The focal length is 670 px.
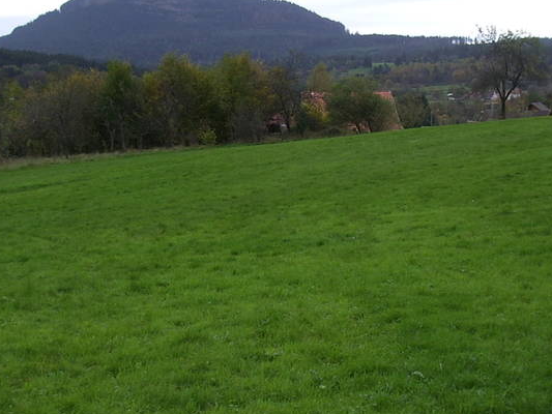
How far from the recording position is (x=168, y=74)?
220 feet

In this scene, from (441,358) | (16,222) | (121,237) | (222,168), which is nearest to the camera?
(441,358)

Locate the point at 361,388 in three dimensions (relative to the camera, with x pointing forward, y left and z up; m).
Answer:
(9.07, -1.17, -2.43)

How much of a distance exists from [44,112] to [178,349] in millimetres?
60577

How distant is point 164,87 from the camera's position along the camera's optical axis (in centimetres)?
6659

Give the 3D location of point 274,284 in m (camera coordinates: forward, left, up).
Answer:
(14.73, 0.00, -1.66)

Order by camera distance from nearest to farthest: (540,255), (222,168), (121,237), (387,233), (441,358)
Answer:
1. (441,358)
2. (540,255)
3. (387,233)
4. (121,237)
5. (222,168)

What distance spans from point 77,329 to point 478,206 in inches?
507

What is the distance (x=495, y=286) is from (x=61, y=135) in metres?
60.6

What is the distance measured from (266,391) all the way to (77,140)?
206 feet

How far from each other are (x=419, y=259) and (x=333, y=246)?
288 centimetres

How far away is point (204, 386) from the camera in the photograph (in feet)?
31.2

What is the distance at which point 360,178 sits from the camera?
27.9 metres

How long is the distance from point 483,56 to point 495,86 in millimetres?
3839

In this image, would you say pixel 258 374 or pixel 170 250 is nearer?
pixel 258 374

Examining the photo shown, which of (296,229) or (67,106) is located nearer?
(296,229)

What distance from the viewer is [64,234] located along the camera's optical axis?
23.5 meters

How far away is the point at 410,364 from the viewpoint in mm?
9639

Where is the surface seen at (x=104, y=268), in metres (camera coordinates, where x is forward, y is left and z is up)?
(17.97, 4.44, -1.58)

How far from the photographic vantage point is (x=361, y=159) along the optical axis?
33.2 meters

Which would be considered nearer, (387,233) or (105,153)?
(387,233)

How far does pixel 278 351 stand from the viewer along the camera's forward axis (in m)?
10.6

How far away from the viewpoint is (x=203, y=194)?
2862 centimetres
